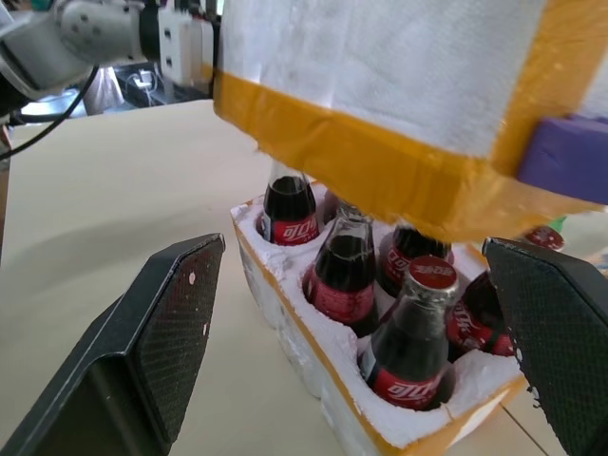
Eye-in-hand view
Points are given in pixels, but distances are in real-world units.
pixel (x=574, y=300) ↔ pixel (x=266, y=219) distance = 28 centimetres
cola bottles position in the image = (x=410, y=352)
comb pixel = not in this picture
